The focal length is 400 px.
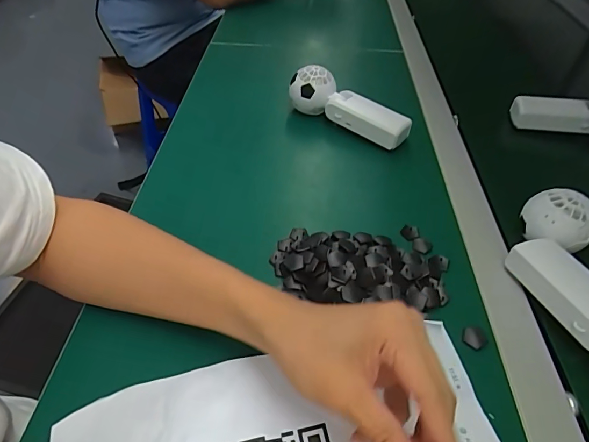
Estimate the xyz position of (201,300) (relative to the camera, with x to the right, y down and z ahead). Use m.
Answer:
(-0.067, 0.057, 0.290)

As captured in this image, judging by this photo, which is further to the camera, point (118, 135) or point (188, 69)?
point (118, 135)

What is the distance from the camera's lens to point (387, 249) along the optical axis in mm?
393

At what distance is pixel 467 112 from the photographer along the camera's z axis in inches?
40.47

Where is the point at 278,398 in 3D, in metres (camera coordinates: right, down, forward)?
(-0.012, 0.129, 0.293)

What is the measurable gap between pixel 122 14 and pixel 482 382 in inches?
43.87

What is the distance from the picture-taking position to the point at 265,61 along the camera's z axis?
2.431 feet

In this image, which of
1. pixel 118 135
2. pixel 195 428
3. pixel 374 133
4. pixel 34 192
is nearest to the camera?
pixel 195 428

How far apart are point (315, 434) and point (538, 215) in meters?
0.286

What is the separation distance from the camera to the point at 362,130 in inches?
20.13

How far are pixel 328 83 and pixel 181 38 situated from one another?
65.3 centimetres

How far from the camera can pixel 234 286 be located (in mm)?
277

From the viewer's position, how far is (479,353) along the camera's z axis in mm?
323

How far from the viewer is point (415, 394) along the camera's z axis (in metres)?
0.205

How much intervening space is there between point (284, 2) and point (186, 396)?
84.0cm

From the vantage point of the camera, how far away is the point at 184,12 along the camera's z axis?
37.11 inches

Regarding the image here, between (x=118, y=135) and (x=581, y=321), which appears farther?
(x=118, y=135)

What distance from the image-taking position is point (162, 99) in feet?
3.873

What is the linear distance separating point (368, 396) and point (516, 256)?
229 millimetres

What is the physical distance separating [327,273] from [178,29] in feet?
2.878

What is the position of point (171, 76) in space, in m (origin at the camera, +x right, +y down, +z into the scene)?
(-0.323, -0.379, 1.060)

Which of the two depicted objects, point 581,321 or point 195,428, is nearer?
point 195,428

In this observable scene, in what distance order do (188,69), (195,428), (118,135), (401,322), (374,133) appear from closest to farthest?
(401,322)
(195,428)
(374,133)
(188,69)
(118,135)
